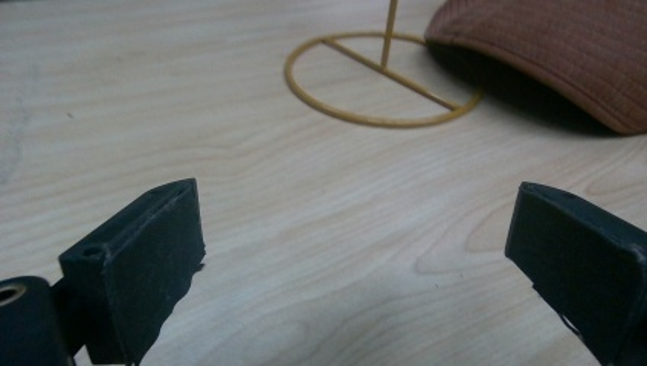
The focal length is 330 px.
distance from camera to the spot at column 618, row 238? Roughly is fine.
About 6 centimetres.
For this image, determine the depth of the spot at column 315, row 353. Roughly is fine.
About 12 centimetres.
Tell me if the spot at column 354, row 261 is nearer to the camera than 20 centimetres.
Yes.
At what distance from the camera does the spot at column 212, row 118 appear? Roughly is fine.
About 22 centimetres.
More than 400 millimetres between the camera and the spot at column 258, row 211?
No.
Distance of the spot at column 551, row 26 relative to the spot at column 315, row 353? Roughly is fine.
About 25 centimetres.
